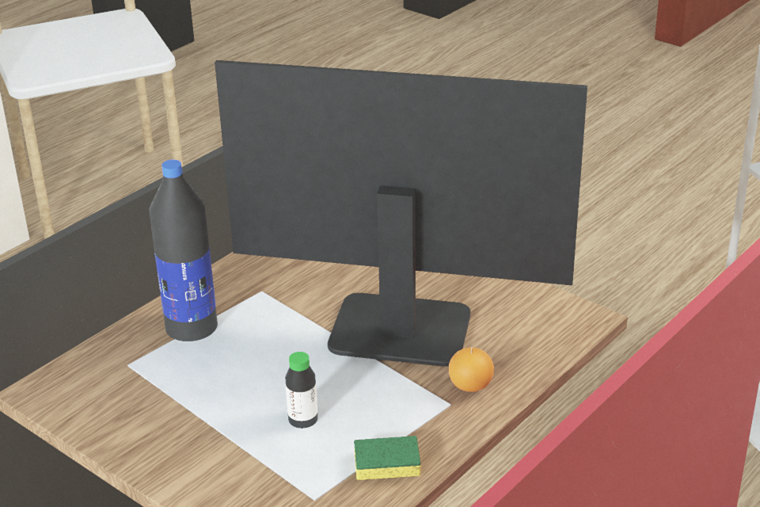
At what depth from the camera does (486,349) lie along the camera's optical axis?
6.914 feet

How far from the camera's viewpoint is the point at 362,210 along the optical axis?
79.97 inches

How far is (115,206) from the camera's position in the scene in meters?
2.294

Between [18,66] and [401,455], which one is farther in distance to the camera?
[18,66]

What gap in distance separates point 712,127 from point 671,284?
904mm

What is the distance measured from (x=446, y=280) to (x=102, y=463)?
2.298 ft

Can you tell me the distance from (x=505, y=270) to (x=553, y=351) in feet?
0.552

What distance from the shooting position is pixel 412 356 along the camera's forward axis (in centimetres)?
207.6

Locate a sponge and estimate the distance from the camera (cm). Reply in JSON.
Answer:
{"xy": [387, 457], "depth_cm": 185.3}

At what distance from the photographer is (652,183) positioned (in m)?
3.744

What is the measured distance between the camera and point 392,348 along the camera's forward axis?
2095 mm

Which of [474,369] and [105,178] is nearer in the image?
[474,369]

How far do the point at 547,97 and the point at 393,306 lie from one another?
442mm

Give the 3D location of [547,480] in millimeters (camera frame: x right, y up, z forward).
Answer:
(199, -269, 1533)

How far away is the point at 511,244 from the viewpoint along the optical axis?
201.1 centimetres

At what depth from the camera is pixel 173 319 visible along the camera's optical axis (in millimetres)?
2119

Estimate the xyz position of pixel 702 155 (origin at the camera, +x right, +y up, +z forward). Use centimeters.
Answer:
(96.9, 29.4, 387.6)

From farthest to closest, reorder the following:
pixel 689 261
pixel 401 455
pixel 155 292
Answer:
pixel 689 261, pixel 155 292, pixel 401 455
